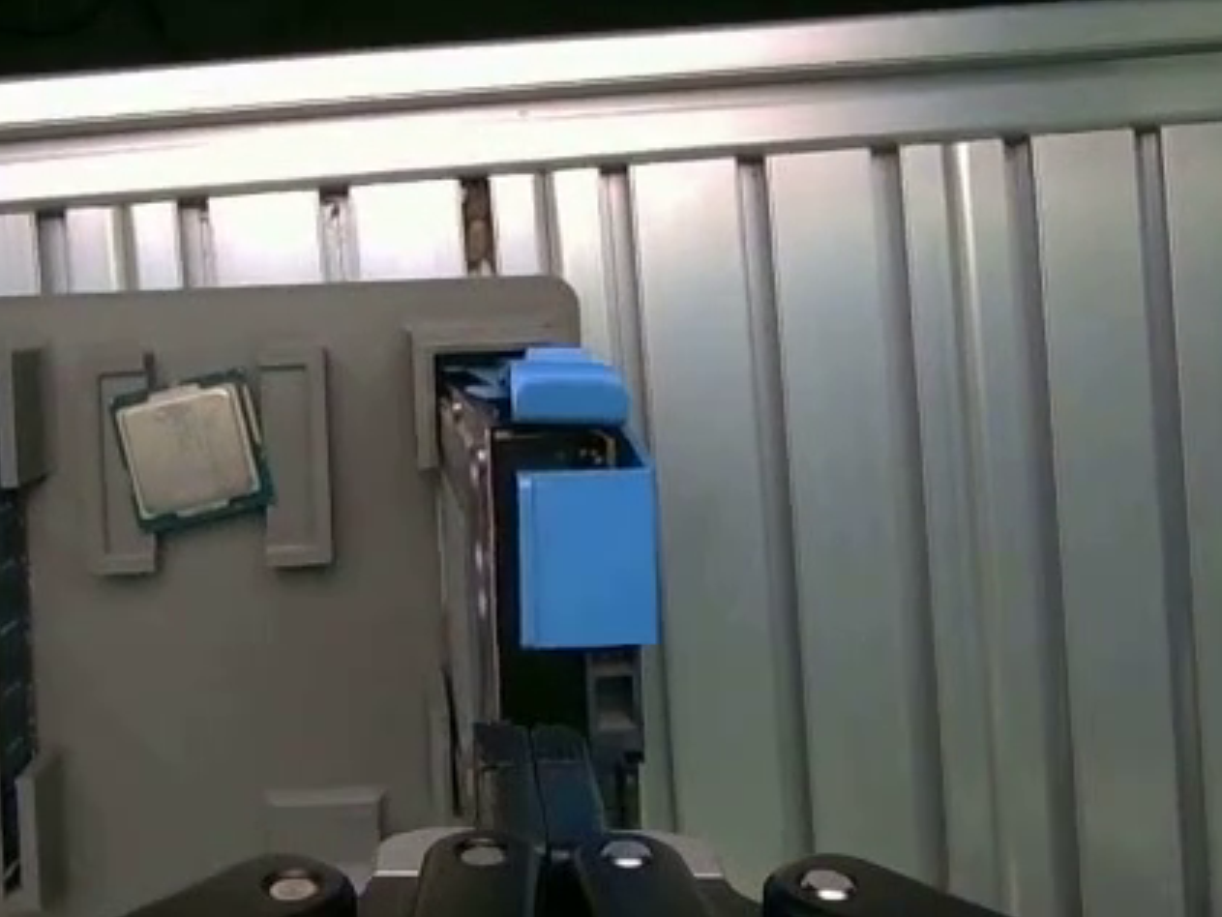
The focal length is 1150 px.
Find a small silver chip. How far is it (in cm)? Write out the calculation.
Location: (190, 436)
Endpoints: (127, 466), (258, 436)
Size in the image = √((258 - 127)² + (466 - 436)²) = 134 px
True size ≈ 3.5 cm
Distance = focal length × true size / size in the image = 1150 × 3.5 / 134 = 30.0 cm
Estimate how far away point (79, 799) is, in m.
0.318
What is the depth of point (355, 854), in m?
0.314
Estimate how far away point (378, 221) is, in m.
0.324
